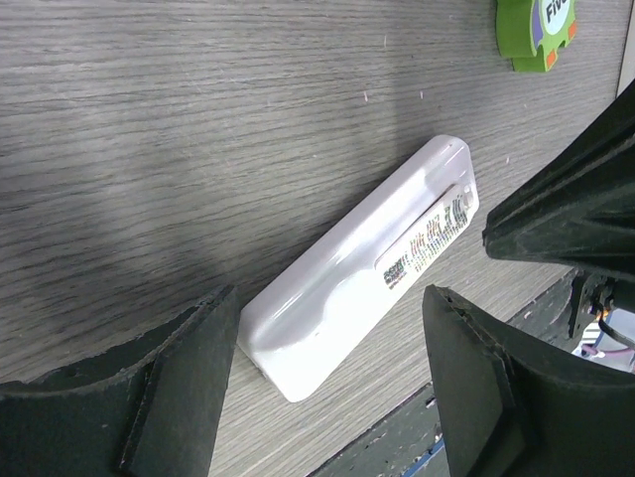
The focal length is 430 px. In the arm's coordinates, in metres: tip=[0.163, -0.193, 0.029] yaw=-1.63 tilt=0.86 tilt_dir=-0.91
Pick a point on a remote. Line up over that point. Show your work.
Remote: pixel (361, 269)
Spot straight below the gripper: (320, 284)
Gap right in the image ≈ 0.018 m
Gap up in the image ≈ 0.002 m
Image right, in the arm's axes = (cos(yaw), sin(yaw)) = (cos(-1.63), sin(-1.63)) = (-0.059, -0.998)
Image up, in the arm's axes = (-sin(yaw), cos(yaw)) = (0.998, -0.059)
Move = gap right × image right + gap up × image up = 0.018 × (-0.059, -0.998) + 0.002 × (0.998, -0.059) = (0.001, -0.018) m
New position = tip + move = (0.163, -0.193) + (0.001, -0.018) = (0.164, -0.211) m
Length of the move = √(0.001² + (-0.018)²) = 0.018 m
Lined up before the move (within 0.02 m)? 0.018 < 0.02, so yes
